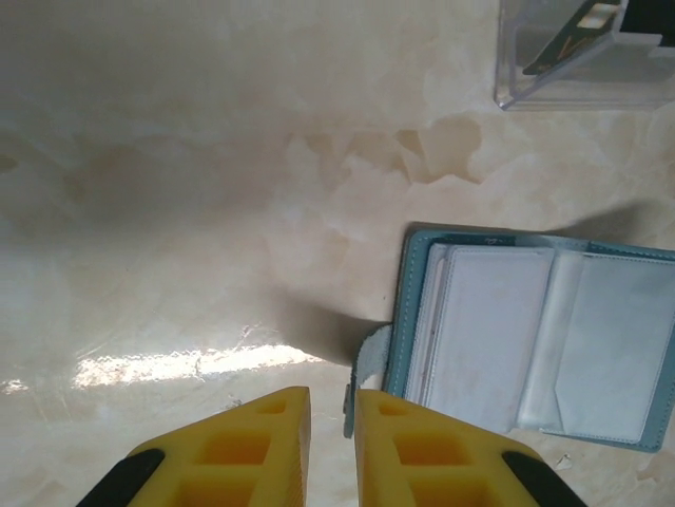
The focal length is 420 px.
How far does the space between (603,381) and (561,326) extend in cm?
3.5

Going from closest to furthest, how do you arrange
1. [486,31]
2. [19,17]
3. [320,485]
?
[19,17] < [486,31] < [320,485]

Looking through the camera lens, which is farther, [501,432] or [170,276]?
[501,432]

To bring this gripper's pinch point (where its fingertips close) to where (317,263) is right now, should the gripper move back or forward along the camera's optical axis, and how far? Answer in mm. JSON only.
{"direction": "forward", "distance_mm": 63}

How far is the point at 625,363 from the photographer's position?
0.661 feet

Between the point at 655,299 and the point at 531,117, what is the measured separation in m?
0.106

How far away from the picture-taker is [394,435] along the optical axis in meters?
0.071

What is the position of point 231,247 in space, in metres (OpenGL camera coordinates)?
(-0.034, 0.003, -0.143)

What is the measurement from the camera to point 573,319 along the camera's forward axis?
20.1cm

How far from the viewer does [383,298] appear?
0.172 m

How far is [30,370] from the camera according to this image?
12.8 centimetres

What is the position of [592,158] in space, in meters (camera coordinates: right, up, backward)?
(0.126, 0.047, -0.198)

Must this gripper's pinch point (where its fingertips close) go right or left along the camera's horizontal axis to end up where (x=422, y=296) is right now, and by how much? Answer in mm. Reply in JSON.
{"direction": "right", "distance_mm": 37}

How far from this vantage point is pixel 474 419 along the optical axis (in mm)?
193

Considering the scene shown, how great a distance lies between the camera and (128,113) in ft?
0.398

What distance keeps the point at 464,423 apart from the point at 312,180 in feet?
0.322

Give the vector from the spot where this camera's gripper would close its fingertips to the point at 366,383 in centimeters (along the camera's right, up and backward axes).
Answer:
(1.5, -2.0, -8.4)

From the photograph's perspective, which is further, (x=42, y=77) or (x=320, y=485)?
(x=320, y=485)

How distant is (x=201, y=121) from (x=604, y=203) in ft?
0.649

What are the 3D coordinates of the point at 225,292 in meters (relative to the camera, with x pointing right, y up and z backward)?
(-0.037, -0.012, -0.146)

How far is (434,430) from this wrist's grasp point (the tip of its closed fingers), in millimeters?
28

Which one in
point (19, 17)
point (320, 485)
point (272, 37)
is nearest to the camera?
point (19, 17)

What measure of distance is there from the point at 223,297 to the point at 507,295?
121 mm

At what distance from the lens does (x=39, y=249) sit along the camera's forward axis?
12.1 cm

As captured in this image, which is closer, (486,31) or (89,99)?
(89,99)

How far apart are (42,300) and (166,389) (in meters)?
0.049

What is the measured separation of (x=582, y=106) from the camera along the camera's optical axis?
18.8 cm
